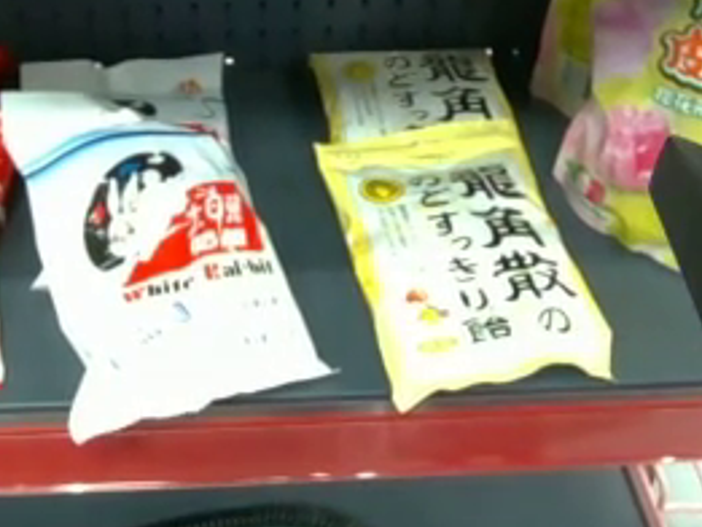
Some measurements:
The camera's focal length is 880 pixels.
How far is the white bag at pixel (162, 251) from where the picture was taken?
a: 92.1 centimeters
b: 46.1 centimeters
b

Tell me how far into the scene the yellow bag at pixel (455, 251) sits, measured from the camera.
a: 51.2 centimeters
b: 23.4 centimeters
a

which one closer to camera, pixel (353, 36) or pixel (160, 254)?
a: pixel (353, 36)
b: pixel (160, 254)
b

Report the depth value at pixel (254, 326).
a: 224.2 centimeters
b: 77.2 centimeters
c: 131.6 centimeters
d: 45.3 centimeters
d

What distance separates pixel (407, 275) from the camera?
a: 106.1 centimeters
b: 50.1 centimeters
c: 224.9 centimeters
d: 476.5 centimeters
b

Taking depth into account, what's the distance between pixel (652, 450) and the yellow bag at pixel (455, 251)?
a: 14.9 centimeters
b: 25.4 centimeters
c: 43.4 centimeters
a

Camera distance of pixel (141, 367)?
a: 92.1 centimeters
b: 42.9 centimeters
b

